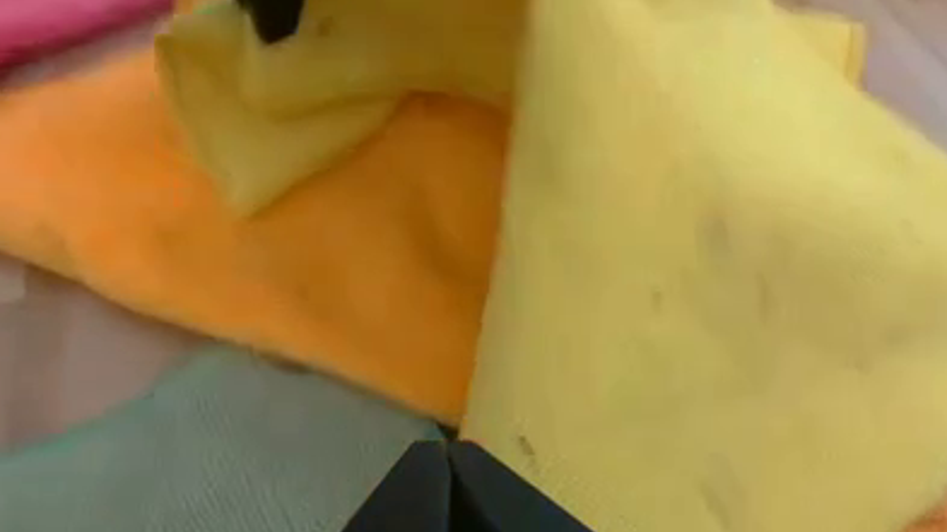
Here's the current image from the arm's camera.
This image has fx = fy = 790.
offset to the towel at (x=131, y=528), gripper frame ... left 79 mm / down 68 mm / forward 85 mm
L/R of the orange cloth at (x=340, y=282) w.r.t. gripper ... left
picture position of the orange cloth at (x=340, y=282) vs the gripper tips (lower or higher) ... higher
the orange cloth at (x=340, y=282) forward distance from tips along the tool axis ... 133 mm
